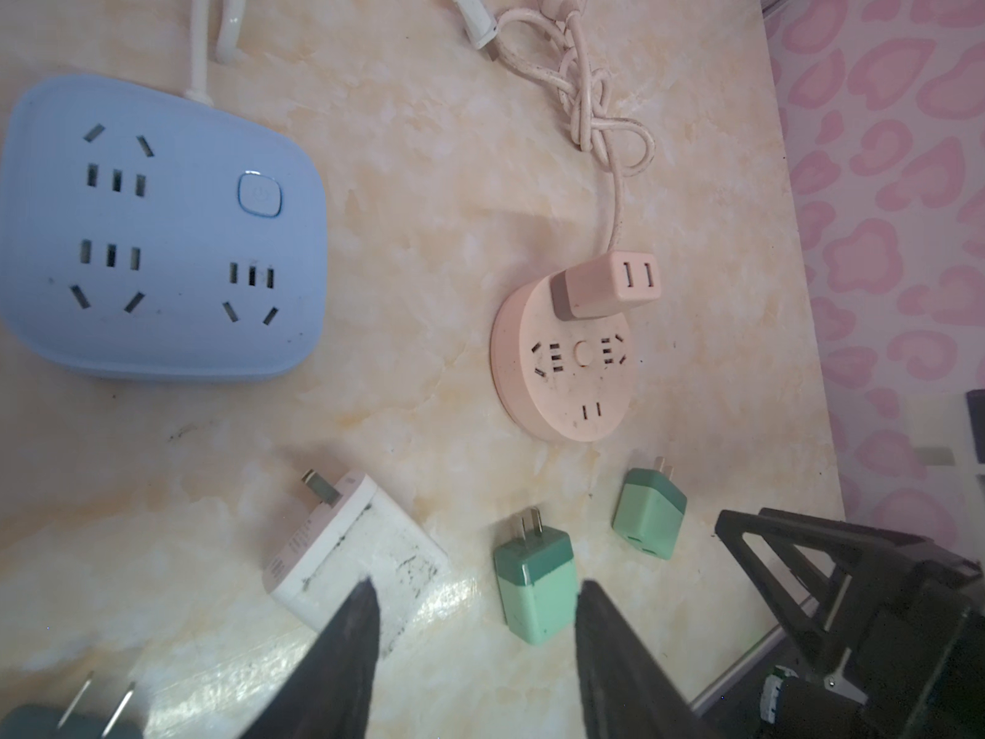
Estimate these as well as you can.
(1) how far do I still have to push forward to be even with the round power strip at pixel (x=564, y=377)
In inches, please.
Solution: About 6.0 inches.
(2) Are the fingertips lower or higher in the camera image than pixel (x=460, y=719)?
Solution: Higher.
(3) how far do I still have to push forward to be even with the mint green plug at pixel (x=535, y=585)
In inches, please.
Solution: About 3.3 inches.
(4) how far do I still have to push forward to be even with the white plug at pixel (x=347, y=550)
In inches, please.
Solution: About 2.1 inches.
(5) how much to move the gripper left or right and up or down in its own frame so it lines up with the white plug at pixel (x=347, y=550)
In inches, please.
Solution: Left 2.0 inches, then down 1.8 inches.
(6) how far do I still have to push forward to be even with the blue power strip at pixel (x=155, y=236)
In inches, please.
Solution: About 3.4 inches.
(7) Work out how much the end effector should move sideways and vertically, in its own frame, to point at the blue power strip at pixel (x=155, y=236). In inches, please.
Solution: Left 4.4 inches, then up 2.4 inches.
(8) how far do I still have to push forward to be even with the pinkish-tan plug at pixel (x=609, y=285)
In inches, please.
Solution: About 5.7 inches.
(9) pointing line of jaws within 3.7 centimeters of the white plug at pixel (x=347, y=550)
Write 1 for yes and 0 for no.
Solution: 0
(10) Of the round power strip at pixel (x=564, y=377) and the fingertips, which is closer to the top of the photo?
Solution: The round power strip at pixel (x=564, y=377).
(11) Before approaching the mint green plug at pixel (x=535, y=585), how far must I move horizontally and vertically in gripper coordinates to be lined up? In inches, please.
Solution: Right 1.2 inches, then down 4.1 inches.
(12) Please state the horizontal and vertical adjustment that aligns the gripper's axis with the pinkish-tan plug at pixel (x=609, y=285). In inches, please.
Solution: Right 2.7 inches, then up 1.1 inches.
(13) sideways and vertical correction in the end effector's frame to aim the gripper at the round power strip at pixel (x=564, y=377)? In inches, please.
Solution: Right 2.0 inches, then down 1.0 inches.
